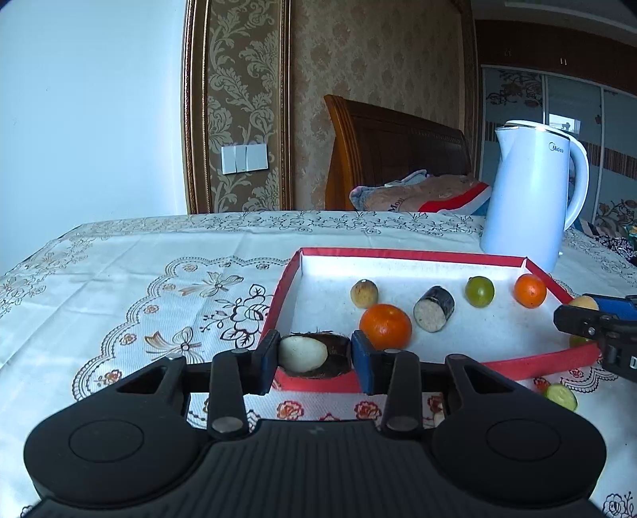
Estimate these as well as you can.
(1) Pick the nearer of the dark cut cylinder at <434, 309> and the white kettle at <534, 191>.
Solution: That's the dark cut cylinder.
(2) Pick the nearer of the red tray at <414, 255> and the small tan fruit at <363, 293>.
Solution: That's the small tan fruit.
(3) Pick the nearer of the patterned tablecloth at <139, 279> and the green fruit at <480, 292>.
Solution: That's the green fruit.
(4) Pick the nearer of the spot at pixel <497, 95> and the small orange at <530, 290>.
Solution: That's the small orange at <530, 290>.
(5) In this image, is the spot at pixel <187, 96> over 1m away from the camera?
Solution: No.
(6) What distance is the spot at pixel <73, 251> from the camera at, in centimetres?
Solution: I'd estimate 43.5cm.
